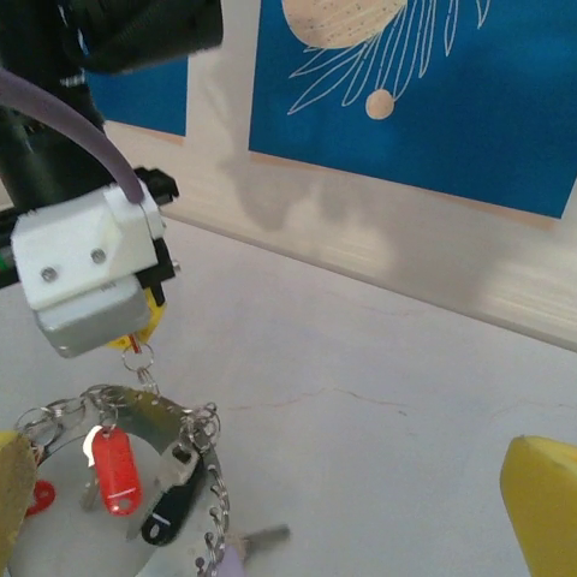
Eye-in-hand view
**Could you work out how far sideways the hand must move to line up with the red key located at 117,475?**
left: 8.2 centimeters

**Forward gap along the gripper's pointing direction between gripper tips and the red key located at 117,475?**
11.6 centimeters

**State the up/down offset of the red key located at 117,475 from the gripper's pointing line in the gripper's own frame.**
down: 13.7 centimeters

